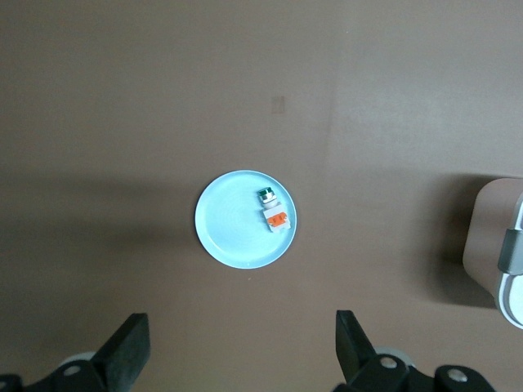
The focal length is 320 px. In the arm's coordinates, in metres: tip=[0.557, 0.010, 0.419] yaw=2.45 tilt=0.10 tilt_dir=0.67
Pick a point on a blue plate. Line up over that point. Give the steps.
Blue plate: at (229, 237)
Where the gripper would land: (262, 193)
Gap right in the picture: about -0.065 m
Gap up in the picture: about -0.084 m
Picture right, in the arm's axes = (cos(yaw), sin(yaw)) = (cos(2.45), sin(2.45)) = (-0.770, 0.638)
Picture up, in the arm's axes = (-sin(yaw), cos(yaw)) = (-0.638, -0.770)
Move = gap right * picture right + gap up * picture up = -0.065 * (-0.770, 0.638) + (-0.084) * (-0.638, -0.770) = (0.104, 0.023) m
Goal = tip + move = (0.557, 0.010) + (0.104, 0.023) = (0.661, 0.033) m
Length of the move = sqrt(0.104^2 + 0.023^2) = 0.107 m
Lined up to begin with (within 0.02 m)? 0.107 >= 0.02, so no
